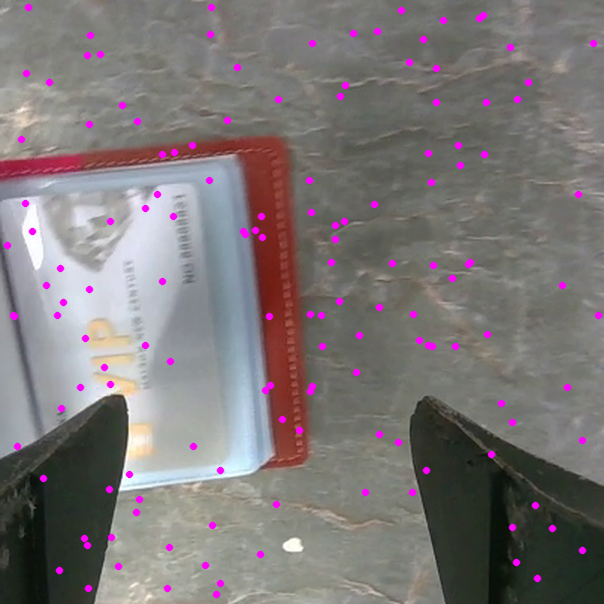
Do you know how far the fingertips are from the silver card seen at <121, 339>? 2.0 in.
